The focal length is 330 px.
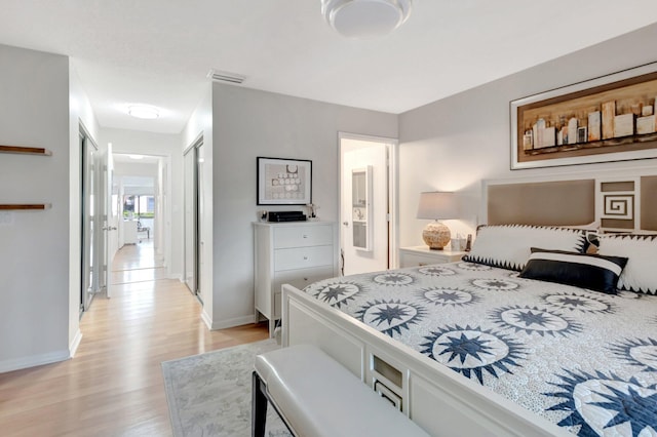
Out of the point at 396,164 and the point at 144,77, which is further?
the point at 396,164

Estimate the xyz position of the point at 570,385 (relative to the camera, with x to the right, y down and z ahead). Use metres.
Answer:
(0.65, 0.45, 0.90)

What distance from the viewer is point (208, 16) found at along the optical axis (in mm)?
2094

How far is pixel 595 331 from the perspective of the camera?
1226 millimetres

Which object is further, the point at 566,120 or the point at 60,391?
the point at 566,120

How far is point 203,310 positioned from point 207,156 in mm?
1642

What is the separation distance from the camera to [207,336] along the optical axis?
3.05 meters

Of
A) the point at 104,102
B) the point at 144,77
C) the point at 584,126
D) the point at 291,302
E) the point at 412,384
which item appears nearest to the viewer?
the point at 412,384

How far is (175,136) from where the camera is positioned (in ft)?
17.4

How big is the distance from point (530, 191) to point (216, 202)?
2848mm

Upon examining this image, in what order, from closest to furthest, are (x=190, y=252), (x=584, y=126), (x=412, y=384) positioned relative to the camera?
1. (x=412, y=384)
2. (x=584, y=126)
3. (x=190, y=252)

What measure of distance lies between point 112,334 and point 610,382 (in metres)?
3.58

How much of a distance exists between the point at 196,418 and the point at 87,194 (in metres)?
3.13

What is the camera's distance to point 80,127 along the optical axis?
3.21 meters

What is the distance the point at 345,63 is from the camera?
2.78 m

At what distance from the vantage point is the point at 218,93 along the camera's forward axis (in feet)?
10.5

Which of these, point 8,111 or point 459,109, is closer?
point 8,111

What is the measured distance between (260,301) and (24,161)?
85.1 inches

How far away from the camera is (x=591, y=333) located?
1.20 m

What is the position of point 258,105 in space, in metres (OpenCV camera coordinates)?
(-0.72, -1.15, 3.41)

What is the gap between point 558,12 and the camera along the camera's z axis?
6.83 feet

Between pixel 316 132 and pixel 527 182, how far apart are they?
2152 mm

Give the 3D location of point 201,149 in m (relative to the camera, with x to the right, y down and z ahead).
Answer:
(-1.51, -0.82, 3.98)
